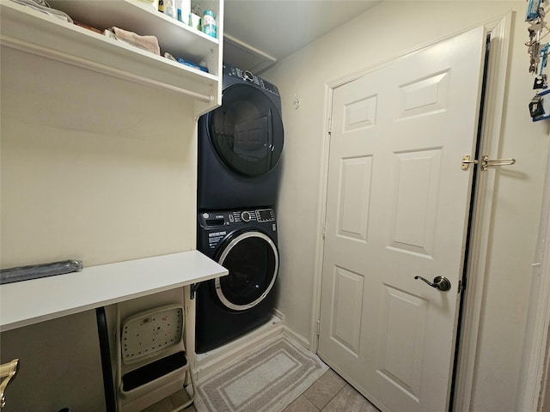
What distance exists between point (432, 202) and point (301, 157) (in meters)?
0.98

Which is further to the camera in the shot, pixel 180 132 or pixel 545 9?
pixel 180 132

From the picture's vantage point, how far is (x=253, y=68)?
207 cm

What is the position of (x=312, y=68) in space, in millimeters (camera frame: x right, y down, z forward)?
(287, -1057, 1667)

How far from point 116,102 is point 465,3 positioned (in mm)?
1715

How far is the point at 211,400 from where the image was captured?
1316mm

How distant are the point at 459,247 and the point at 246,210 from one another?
4.24 feet

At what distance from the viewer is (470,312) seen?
103cm

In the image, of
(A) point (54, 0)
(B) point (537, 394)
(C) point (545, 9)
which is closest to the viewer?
(B) point (537, 394)

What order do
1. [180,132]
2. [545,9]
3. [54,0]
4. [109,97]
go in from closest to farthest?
[545,9], [54,0], [109,97], [180,132]

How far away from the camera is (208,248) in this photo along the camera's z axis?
1435 mm

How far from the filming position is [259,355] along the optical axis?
5.50ft

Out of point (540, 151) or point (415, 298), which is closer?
point (540, 151)

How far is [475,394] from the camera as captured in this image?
102cm

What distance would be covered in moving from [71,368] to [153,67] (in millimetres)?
1456

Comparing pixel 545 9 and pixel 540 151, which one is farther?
pixel 540 151

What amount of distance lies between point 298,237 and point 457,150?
1.16 meters

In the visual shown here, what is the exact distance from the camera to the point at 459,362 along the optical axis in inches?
41.8

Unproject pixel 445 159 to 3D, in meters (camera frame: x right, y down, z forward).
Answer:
(0.81, -0.22, 1.04)

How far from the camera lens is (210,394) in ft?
4.44

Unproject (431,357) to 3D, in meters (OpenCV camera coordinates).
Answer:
(0.78, 0.76, 1.09)

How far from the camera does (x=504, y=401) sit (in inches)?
37.5

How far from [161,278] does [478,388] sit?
1.54 m
